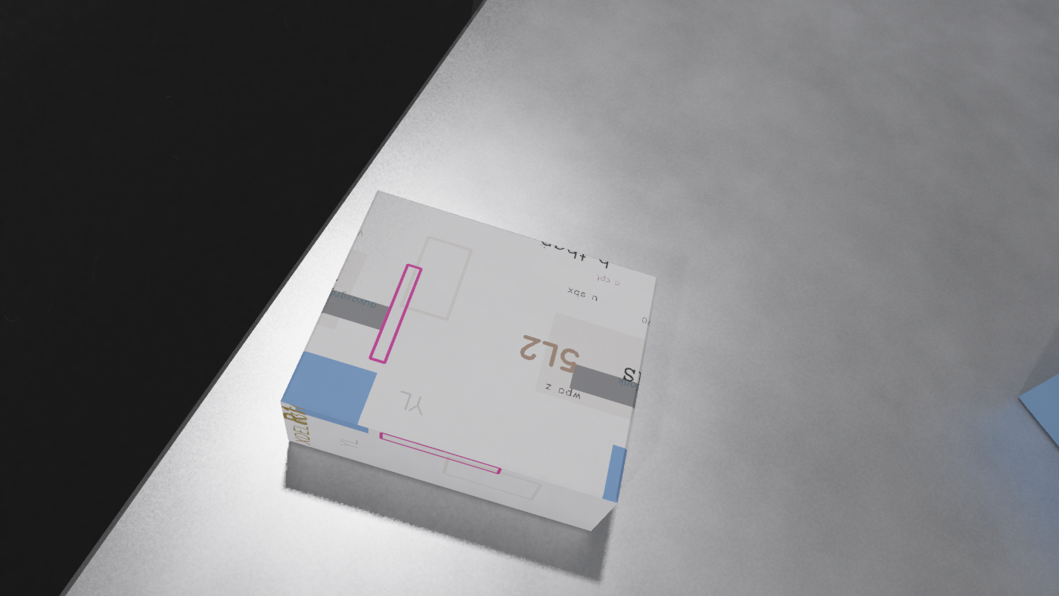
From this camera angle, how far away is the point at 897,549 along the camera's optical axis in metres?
0.221

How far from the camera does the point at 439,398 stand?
7.48 inches

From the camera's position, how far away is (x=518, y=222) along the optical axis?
256mm

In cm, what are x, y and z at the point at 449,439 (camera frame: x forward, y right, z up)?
(18.5, -1.9, -3.3)

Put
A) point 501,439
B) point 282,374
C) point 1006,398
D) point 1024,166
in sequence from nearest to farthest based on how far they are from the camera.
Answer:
point 501,439 < point 282,374 < point 1006,398 < point 1024,166

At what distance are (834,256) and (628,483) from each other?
118 millimetres

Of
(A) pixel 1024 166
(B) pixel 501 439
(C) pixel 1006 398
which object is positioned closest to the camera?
(B) pixel 501 439

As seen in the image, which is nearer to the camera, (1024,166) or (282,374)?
(282,374)

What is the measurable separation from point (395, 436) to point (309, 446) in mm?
33

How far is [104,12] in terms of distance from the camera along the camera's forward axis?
0.270 m

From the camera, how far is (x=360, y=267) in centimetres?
20.5

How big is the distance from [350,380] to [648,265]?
111 mm

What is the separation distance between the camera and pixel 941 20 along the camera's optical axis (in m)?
0.360

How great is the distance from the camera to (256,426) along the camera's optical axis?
0.674 ft

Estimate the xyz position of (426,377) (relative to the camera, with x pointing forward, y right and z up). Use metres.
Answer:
(0.192, -0.025, -0.019)

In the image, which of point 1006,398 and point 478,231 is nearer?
point 478,231

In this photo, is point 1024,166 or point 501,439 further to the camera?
point 1024,166

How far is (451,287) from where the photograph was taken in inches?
8.15

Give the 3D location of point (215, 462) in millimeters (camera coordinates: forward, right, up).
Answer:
(199, -79, -42)

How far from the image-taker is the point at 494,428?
0.189 meters

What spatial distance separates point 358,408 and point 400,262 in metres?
0.042

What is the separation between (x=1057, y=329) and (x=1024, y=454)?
5.7 cm

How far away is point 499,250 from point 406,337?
0.037 metres
